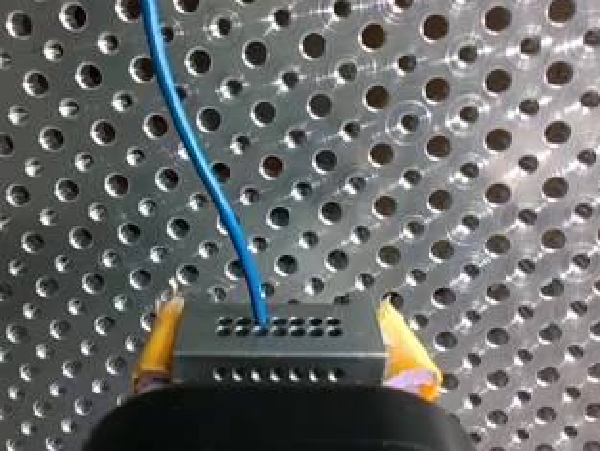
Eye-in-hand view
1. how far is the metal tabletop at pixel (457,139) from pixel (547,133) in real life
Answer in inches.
Around 1.2 in
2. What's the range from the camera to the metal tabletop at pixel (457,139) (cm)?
Around 20.9 cm
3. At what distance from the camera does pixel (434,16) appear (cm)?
Around 19.6 cm
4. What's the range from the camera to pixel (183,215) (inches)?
Around 8.7 in
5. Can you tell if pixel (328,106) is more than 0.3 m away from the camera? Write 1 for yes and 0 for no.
0
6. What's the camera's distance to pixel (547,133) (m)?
Around 0.209 m
